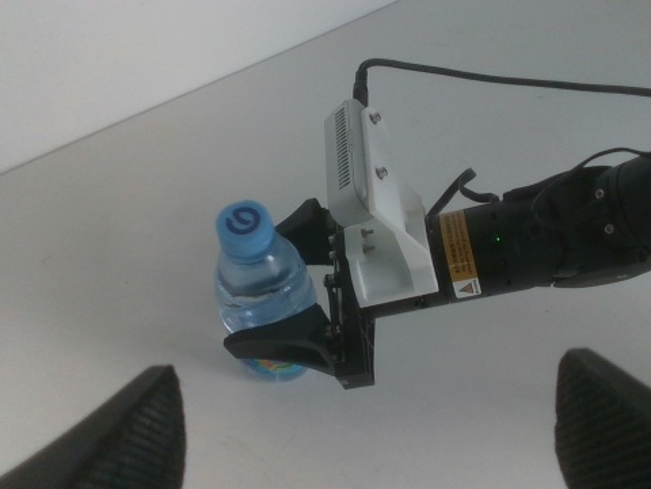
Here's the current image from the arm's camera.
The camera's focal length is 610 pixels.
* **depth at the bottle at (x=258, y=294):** 14 inches
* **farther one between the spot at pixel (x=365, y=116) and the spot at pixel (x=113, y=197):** the spot at pixel (x=113, y=197)
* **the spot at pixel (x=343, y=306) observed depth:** 14 inches
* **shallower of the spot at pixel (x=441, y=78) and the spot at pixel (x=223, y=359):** the spot at pixel (x=223, y=359)
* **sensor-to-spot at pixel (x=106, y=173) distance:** 24 inches
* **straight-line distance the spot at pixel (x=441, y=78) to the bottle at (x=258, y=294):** 16 inches
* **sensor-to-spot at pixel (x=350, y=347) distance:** 14 inches
